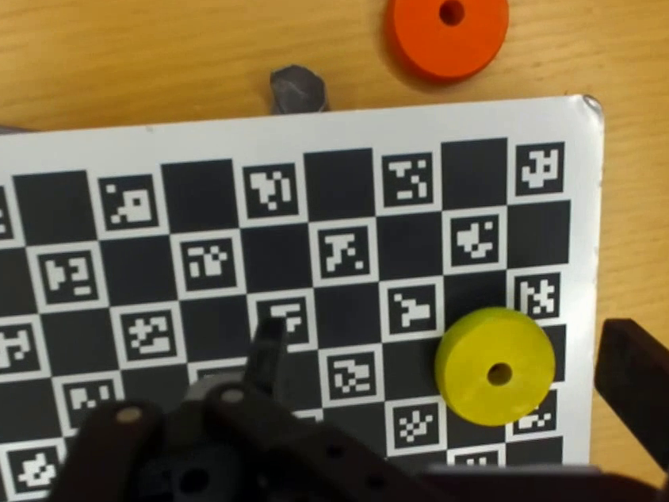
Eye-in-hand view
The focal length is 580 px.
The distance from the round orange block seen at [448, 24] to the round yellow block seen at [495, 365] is 10.7 centimetres.
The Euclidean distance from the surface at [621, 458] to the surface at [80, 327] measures 19.3 centimetres.
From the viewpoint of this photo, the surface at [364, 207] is 17.1 centimetres away.
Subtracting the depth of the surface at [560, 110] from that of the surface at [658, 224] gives 3.0 centimetres.
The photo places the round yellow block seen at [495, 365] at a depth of 18.2 centimetres.
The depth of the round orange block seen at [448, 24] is 17.9 centimetres.
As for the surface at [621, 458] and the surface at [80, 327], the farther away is the surface at [621, 458].
